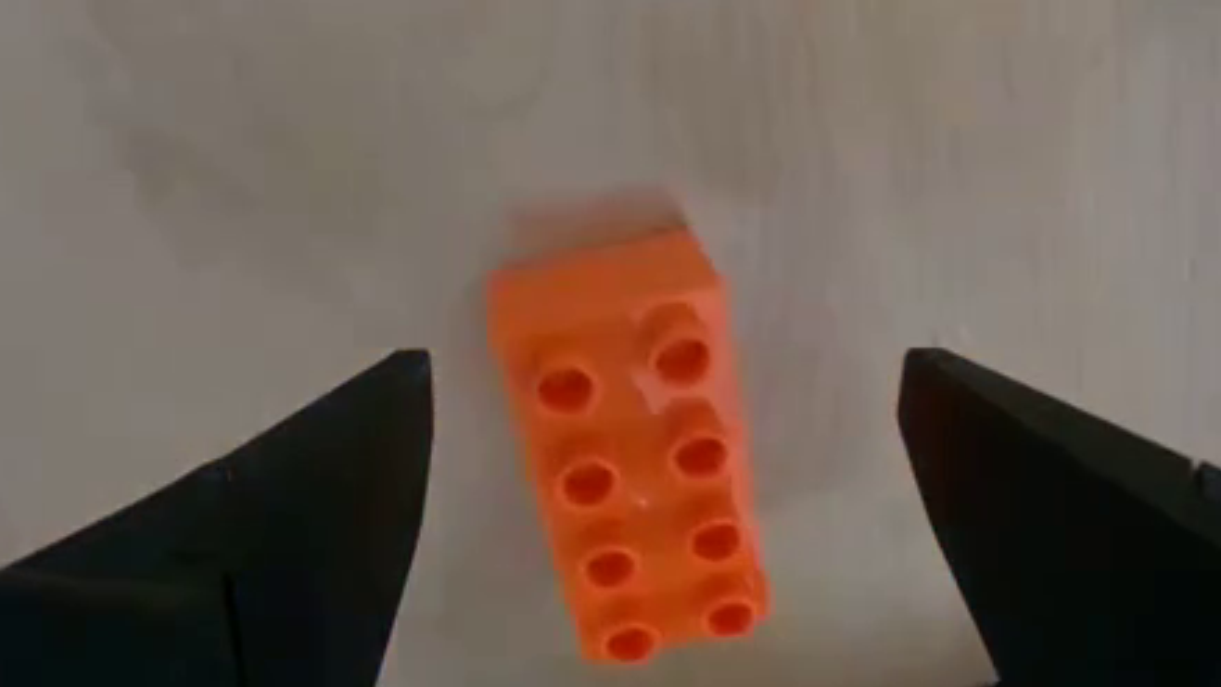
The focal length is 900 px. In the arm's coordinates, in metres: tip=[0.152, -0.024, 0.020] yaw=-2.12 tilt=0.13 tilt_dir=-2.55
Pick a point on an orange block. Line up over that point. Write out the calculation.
Orange block: at (610, 318)
Spot straight below the gripper: (650, 341)
Error right in the picture ≈ -0.005 m
Error up in the picture ≈ 0.003 m
Picture right, in the arm's axes = (cos(yaw), sin(yaw)) = (cos(-2.12), sin(-2.12)) = (-0.522, -0.853)
Picture up, in the arm's axes = (-sin(yaw), cos(yaw)) = (0.853, -0.522)
Move = error right × picture right + error up × picture up = -0.005 × (-0.522, -0.853) + 0.003 × (0.853, -0.522) = (0.005, 0.003) m
Target = tip + move = (0.152, -0.024) + (0.005, 0.003) = (0.157, -0.021) m
Distance to move = √(0.005² + 0.003²) = 0.006 m
Lined up before moving (within 0.02 m)? 0.006 < 0.02, so yes
